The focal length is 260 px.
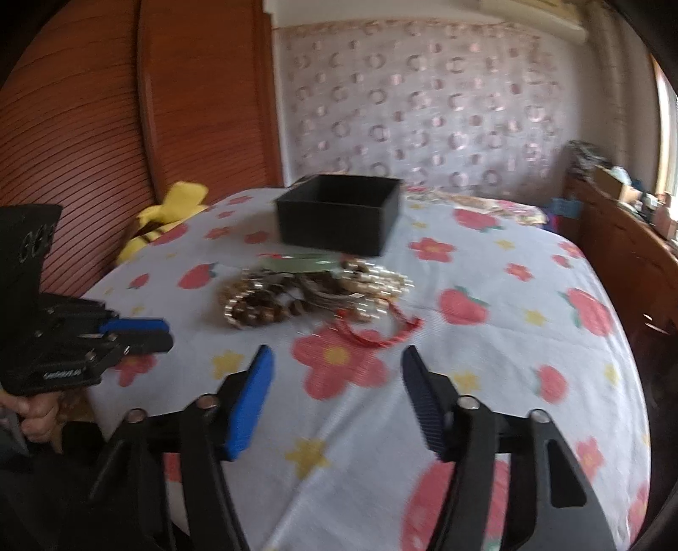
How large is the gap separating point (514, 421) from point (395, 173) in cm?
221.7

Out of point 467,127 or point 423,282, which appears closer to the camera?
point 423,282

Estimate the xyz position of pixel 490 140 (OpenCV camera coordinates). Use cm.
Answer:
(116.9, -111.8, 152.0)

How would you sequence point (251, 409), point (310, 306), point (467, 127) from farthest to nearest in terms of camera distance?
1. point (467, 127)
2. point (310, 306)
3. point (251, 409)

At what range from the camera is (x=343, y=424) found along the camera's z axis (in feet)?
0.454

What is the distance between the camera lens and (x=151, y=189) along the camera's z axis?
28.82 inches

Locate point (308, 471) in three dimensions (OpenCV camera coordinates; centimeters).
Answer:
(-1.6, 10.0, 11.5)

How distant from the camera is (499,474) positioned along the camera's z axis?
9.7 cm

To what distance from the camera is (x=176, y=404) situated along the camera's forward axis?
0.475 ft

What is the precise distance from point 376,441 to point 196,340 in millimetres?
162

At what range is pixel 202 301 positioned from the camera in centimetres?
23.5

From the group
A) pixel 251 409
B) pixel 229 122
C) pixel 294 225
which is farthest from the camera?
pixel 229 122

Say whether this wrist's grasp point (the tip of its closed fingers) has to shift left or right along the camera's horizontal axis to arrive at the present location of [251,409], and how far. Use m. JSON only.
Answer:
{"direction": "left", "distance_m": 0.033}

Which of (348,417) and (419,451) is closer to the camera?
(419,451)

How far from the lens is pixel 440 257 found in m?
0.276

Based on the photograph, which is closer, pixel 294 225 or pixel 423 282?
pixel 423 282

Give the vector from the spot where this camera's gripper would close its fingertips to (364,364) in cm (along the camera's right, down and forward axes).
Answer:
(1.7, 1.7, 4.4)

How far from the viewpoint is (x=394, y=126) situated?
5.772 feet

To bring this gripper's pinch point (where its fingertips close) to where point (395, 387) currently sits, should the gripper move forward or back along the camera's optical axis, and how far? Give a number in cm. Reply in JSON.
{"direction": "forward", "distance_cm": 2.7}

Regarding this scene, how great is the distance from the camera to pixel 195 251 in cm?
32.1

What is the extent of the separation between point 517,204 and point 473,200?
262 millimetres

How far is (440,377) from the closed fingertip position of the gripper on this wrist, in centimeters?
5.5

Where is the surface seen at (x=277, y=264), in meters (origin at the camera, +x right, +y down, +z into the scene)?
(-0.053, -0.019, 0.223)

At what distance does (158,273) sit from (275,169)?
1.292 metres

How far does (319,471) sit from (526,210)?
4.690 ft

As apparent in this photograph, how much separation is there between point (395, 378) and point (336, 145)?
225.6 centimetres

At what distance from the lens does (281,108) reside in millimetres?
1939
